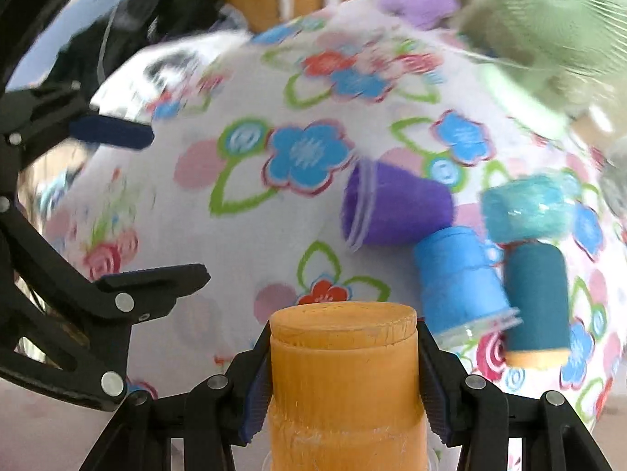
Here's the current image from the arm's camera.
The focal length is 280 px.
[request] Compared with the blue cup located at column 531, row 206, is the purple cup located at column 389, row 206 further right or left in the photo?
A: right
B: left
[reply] B
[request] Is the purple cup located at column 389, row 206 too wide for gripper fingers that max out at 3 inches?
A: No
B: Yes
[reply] A
